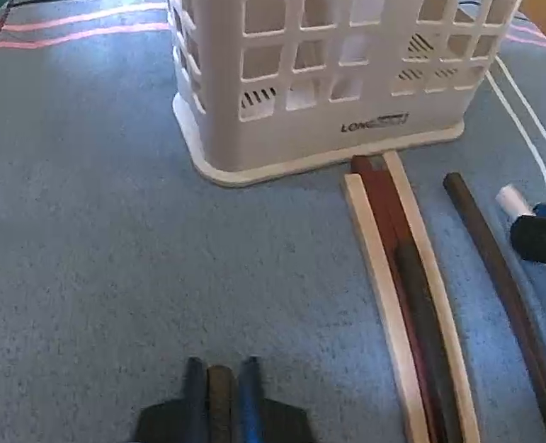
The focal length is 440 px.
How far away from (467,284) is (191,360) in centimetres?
10.1

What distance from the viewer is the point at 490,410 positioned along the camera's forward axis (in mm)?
120

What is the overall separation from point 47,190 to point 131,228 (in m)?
0.038

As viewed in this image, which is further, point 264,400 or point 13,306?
point 13,306

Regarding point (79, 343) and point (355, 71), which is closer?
point (79, 343)

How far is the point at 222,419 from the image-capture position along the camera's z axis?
0.111m

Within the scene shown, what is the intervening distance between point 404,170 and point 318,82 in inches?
2.30

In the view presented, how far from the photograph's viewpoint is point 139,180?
0.159m

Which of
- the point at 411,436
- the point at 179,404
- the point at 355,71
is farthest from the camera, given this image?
the point at 355,71

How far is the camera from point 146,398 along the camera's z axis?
0.113 meters

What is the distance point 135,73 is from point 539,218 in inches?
7.30

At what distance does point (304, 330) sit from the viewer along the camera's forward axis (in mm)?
132

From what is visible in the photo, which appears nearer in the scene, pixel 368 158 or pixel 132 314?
pixel 132 314

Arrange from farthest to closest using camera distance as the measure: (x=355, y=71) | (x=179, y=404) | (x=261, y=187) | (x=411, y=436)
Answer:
1. (x=261, y=187)
2. (x=355, y=71)
3. (x=411, y=436)
4. (x=179, y=404)

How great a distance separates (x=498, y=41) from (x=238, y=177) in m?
0.124

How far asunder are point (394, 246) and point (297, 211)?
0.125 feet

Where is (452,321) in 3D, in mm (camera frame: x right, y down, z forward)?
(62, 32, 136)

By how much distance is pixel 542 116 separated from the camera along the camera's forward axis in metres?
0.204

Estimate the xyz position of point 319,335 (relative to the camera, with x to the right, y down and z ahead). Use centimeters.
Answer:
(1.5, 3.5, 13.2)

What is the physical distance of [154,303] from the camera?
131mm

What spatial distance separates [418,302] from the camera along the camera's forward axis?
0.139m

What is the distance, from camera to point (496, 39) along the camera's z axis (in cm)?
15.2

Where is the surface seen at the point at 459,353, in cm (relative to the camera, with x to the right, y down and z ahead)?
(6.2, 4.1, 12.9)
